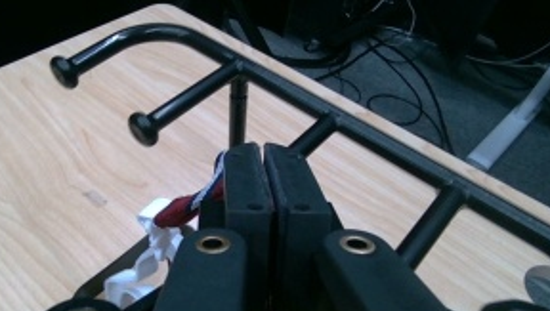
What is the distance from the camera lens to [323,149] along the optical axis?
0.41 m

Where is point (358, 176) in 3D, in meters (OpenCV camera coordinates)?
(0.074, 0.019, 0.391)

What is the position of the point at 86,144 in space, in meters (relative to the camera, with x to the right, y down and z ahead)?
(-0.178, -0.011, 0.375)

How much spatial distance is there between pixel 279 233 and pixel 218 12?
156.4cm

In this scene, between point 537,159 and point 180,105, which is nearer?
point 180,105

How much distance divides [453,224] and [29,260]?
342 mm

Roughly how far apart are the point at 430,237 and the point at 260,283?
0.187 feet

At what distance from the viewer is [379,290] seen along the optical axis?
62 millimetres

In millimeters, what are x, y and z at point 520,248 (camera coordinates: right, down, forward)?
(197, 76, 358)

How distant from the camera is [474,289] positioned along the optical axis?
32.5 cm

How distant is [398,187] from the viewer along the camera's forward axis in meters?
0.39

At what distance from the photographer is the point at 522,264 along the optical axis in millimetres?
348

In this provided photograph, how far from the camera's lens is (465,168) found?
0.42m

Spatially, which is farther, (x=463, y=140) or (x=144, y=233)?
(x=463, y=140)

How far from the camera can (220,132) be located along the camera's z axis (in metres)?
0.41

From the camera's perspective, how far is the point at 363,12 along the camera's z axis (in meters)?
1.82

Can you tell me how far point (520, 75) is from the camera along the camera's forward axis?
5.916 feet

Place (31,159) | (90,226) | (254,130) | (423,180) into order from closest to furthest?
(423,180), (90,226), (31,159), (254,130)

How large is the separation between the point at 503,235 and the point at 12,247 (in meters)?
0.40

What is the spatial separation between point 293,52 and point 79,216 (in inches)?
59.22

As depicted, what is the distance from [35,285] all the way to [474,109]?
165.3 centimetres

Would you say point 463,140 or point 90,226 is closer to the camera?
point 90,226

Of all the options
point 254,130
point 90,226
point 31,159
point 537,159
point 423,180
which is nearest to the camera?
point 423,180
